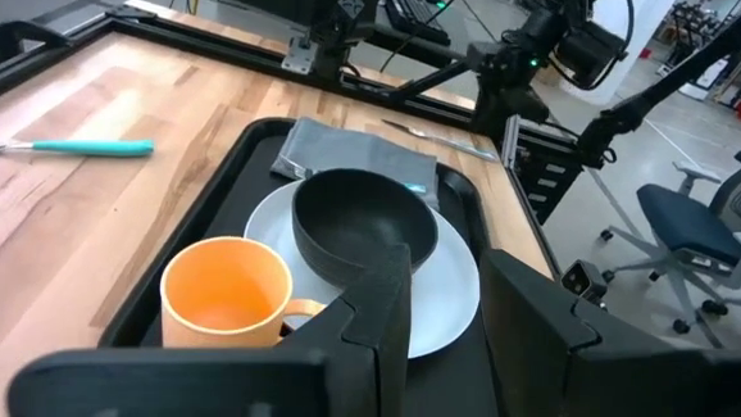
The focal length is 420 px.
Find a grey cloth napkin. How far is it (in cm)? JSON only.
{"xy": [323, 148], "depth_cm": 60.6}
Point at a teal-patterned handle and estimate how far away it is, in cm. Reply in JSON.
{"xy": [90, 148], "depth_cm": 46.9}
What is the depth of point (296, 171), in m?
0.554
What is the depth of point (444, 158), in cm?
75.8
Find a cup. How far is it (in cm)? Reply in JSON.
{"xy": [227, 302], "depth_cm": 35.9}
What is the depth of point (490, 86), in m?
0.656
